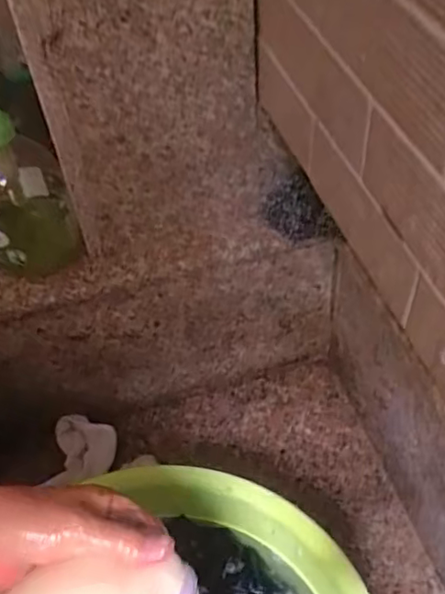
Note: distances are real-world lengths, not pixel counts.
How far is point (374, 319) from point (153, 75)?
275 millimetres

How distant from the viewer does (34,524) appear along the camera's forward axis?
33.2 cm

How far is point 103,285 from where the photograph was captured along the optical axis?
55.5 centimetres

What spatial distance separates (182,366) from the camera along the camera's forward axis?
0.686 meters

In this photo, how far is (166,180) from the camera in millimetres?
553

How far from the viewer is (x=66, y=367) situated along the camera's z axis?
63.2cm

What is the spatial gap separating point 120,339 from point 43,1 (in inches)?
11.75

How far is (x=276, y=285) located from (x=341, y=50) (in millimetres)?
319

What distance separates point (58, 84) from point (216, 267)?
21.5 cm

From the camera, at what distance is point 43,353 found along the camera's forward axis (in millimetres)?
613

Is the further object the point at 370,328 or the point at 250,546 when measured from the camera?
the point at 370,328

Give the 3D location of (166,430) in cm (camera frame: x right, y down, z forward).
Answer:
(-6.7, 16.3, 70.1)

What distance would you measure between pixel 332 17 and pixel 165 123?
0.627ft

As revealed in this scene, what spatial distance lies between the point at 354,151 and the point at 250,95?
0.185 m

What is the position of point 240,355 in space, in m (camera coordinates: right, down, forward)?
(0.021, 0.075, 0.709)

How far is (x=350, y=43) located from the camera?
1.154 feet

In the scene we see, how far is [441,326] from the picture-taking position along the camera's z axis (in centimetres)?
30.4

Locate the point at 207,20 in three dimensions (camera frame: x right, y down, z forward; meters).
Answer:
(-0.011, -0.192, 0.486)

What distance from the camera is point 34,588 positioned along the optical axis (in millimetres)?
324
